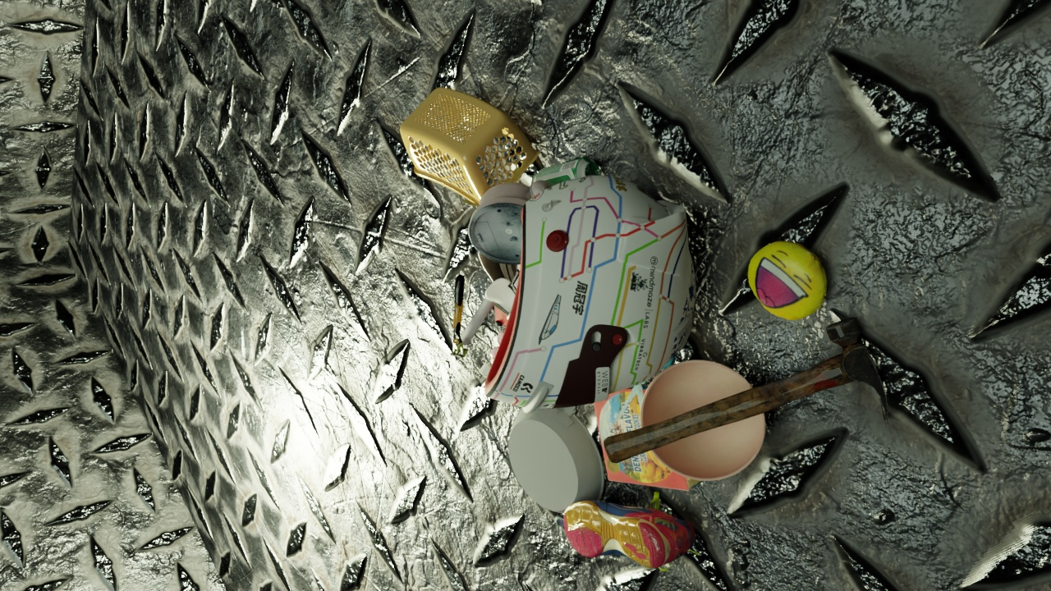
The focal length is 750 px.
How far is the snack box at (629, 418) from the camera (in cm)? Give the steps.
Edge pixels: (626, 389), (683, 490)
True span parallel to the image plane: about 16.5 cm
Apparent span = sqrt((683 - 626)^2 + (490 - 389)^2) = 116 px
Distance from the camera = focal length * true span / apparent span = 750 * 16.5 / 116 = 106.7 cm
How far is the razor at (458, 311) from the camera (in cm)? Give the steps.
Edge pixels: (459, 275), (459, 356)
True span parallel to the image plane: about 14.1 cm
Apparent span = 356 - 275 = 81 px
Distance from the camera = focal length * true span / apparent span = 750 * 14.1 / 81 = 130.6 cm
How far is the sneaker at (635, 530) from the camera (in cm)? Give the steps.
Edge pixels: (560, 520), (692, 543)
True span parallel to the image plane: about 19.7 cm
Apparent span = sqrt((692 - 560)^2 + (543 - 520)^2) = 134 px
Distance from the camera = focal length * true span / apparent span = 750 * 19.7 / 134 = 110.3 cm
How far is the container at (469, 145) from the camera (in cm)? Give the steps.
Edge pixels: (419, 105), (517, 182)
True span parallel to the image plane: about 19.0 cm
Apparent span = sqrt((517 - 419)^2 + (182 - 105)^2) = 125 px
Distance from the camera = focal length * true span / apparent span = 750 * 19.0 / 125 = 114.0 cm
